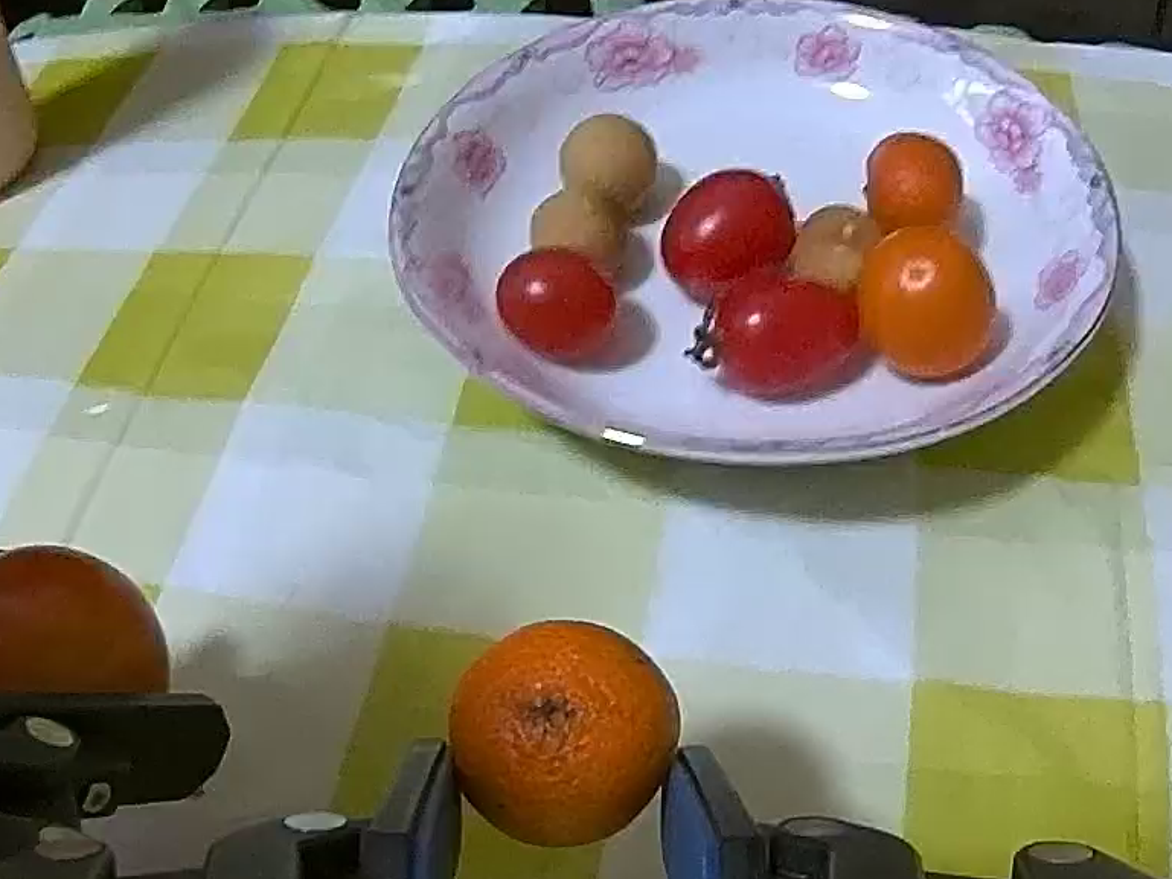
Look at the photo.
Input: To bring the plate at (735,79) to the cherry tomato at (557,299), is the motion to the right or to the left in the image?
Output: left
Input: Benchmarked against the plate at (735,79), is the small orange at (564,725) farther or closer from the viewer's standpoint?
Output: closer
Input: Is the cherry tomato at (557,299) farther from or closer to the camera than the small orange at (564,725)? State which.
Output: farther
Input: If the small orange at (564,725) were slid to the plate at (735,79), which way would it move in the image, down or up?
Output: up
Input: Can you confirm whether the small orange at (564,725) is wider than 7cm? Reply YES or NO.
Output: NO
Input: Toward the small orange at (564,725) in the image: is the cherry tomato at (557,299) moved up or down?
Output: down
